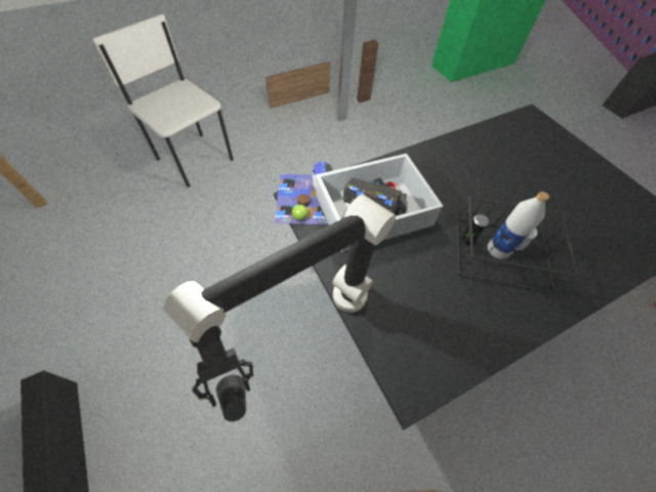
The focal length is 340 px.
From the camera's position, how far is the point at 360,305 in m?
1.142

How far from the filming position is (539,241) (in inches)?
53.24

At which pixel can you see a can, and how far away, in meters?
(477, 229), 1.241 meters

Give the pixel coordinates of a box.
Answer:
(372, 192)

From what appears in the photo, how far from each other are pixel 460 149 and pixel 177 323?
57.86 inches

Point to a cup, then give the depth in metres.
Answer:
(232,397), 0.785 metres

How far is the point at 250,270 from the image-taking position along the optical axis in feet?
2.465

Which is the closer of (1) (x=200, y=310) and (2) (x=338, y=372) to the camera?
(1) (x=200, y=310)

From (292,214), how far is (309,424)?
998 mm

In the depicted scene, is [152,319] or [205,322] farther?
[152,319]

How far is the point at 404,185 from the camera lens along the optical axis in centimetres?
149.2

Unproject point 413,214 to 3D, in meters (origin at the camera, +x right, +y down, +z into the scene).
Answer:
(0.315, -0.115, 1.254)

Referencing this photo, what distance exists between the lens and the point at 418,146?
5.384 feet

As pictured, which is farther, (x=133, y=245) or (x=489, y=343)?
(x=133, y=245)

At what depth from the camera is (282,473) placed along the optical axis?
1.494m

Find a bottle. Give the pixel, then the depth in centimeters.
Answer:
(518, 227), 115.0 centimeters

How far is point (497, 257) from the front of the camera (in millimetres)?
1302

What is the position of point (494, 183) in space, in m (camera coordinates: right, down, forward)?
(0.742, -0.276, 1.518)

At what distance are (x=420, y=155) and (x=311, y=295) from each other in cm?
96.1

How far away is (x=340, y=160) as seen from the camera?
2584 mm

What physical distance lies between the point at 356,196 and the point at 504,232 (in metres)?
0.546
